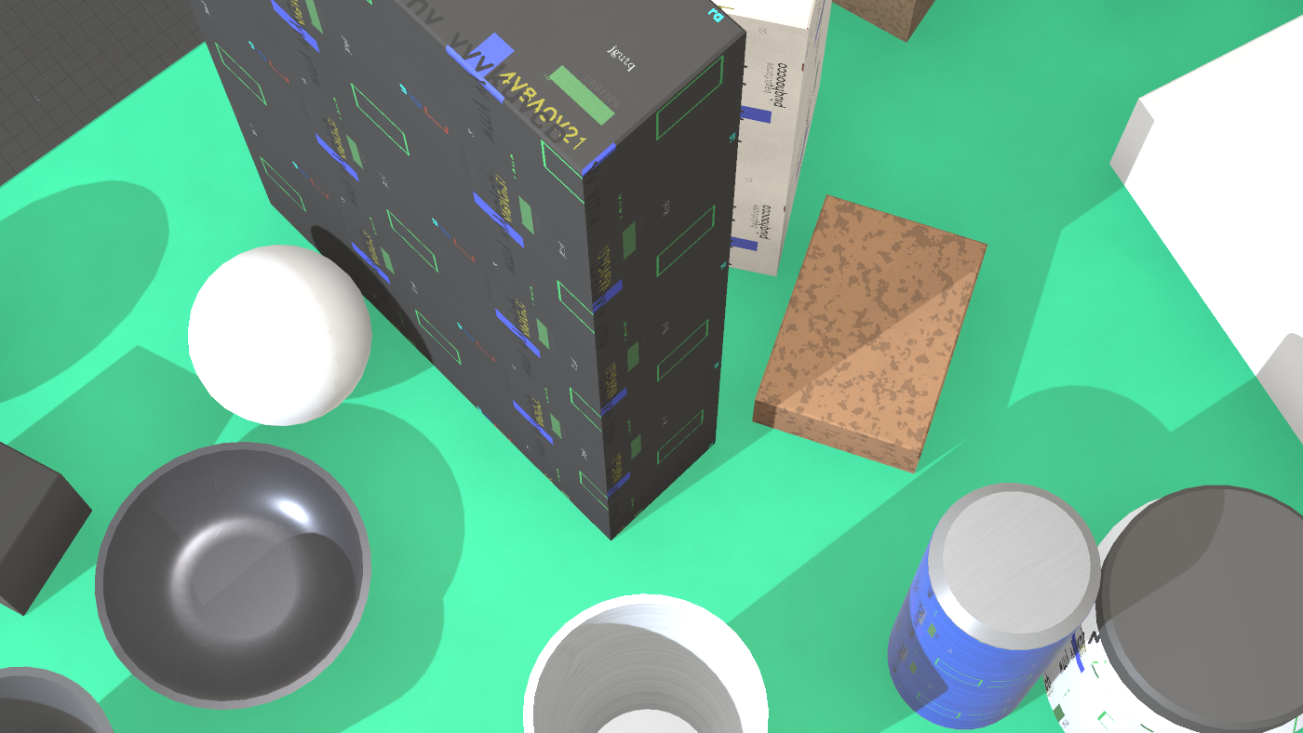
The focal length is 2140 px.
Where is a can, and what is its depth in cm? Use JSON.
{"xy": [992, 604], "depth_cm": 64.7}
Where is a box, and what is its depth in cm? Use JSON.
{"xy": [869, 333], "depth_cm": 79.4}
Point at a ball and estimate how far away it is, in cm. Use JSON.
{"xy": [279, 335], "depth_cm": 75.4}
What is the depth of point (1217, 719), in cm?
66.7
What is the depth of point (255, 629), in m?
0.78
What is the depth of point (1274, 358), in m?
0.79
